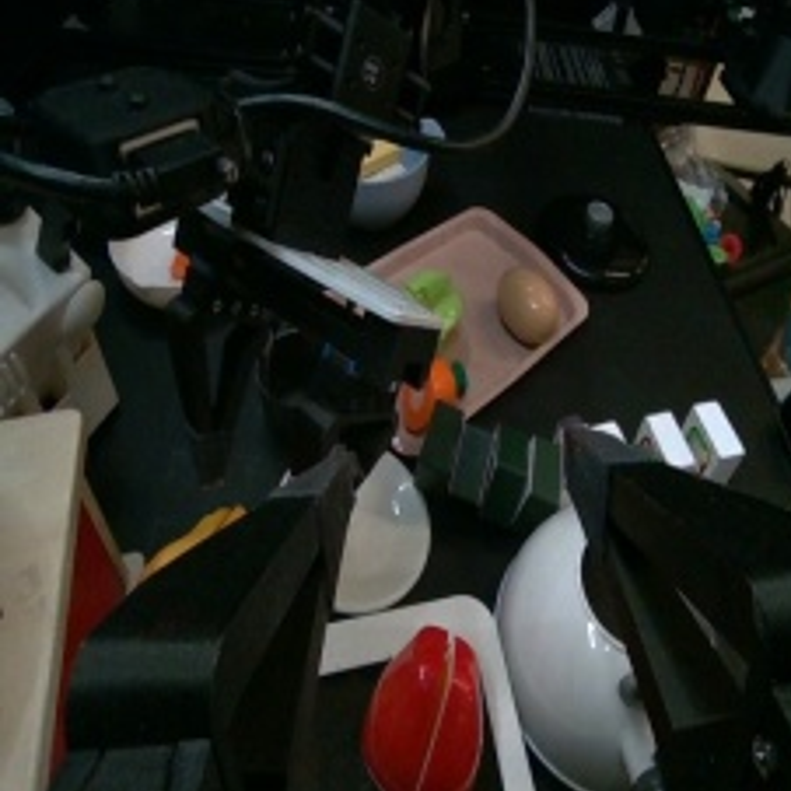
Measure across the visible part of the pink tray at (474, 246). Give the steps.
True span ≈ 12.7 cm
Edges: (441, 224), (531, 366)
Span in pixels = sqrt((531 - 441)^2 + (366 - 224)^2) = 168 px
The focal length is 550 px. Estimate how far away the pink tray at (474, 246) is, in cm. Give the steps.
Depth = focal length * true span / span in pixels = 550 * 12.7 / 168 = 41.6 cm
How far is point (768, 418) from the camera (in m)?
0.396
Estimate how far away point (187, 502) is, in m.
0.317
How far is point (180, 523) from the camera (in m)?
0.310
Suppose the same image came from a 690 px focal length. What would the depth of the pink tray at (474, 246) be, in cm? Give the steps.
Depth = focal length * true span / span in pixels = 690 * 12.7 / 168 = 52.2 cm
